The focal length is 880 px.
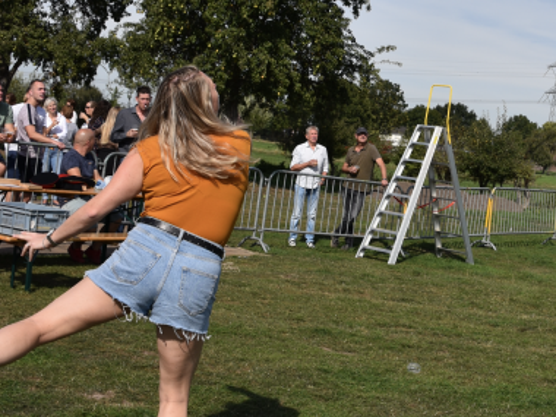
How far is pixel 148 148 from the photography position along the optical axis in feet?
12.1

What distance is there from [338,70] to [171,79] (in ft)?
99.6

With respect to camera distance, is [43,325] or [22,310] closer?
[43,325]

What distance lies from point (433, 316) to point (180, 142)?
6355 mm

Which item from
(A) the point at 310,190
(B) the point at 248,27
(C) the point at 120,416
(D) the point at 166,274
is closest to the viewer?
(D) the point at 166,274

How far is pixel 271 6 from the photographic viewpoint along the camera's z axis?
94.6 feet

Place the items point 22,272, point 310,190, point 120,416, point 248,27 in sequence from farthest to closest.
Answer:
point 248,27
point 310,190
point 22,272
point 120,416

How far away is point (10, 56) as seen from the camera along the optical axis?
107 feet

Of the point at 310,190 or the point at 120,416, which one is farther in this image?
the point at 310,190

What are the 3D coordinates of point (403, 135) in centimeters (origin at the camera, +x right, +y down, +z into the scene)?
(764, -446, 5289)

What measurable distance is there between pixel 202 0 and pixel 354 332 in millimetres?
23793

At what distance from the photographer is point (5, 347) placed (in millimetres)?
3554

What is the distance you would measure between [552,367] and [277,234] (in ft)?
29.4

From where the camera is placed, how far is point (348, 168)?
50.4ft

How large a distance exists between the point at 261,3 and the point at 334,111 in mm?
8816

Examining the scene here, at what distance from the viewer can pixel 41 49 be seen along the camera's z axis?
31.9m

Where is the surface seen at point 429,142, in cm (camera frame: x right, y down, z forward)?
(257, -112, 1469)

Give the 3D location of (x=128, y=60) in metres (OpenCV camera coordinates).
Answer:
(-5.29, -5.26, 31.53)

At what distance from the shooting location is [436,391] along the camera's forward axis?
20.8 feet

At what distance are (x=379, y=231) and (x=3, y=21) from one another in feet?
72.2

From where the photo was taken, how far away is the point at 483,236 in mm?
17074

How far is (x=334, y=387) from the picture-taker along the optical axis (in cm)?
628
